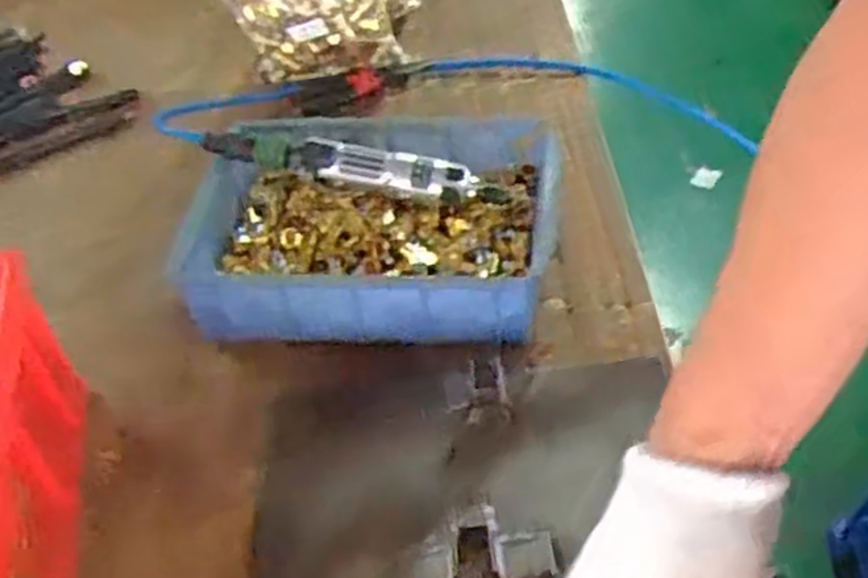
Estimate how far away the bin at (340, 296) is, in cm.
77.0
